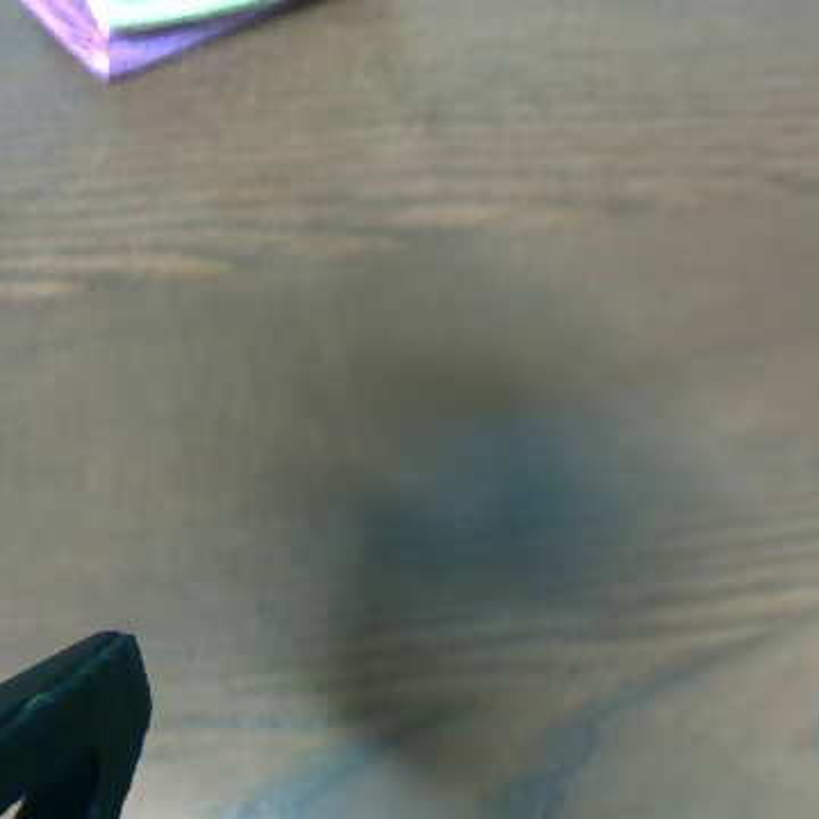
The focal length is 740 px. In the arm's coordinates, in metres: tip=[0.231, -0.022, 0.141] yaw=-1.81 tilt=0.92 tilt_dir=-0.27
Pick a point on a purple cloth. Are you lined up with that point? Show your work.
Purple cloth: pixel (117, 55)
Where the gripper would land if lowered vertically: (453, 733)
Gap right in the image ≈ -0.159 m
Gap up in the image ≈ 0.278 m
Image right, in the arm's axes = (cos(yaw), sin(yaw)) = (cos(-1.81), sin(-1.81)) = (-0.237, -0.972)
Image up, in the arm's axes = (-sin(yaw), cos(yaw)) = (0.972, -0.237)
Move = gap right * image right + gap up * image up = -0.159 * (-0.237, -0.972) + 0.278 * (0.972, -0.237) = (0.308, 0.089) m
New position = tip + move = (0.231, -0.022) + (0.308, 0.089) = (0.539, 0.067) m
Distance to move = sqrt(0.308^2 + 0.089^2) = 0.321 m
Lined up (within 0.02 m)? 0.321 >= 0.02, so no
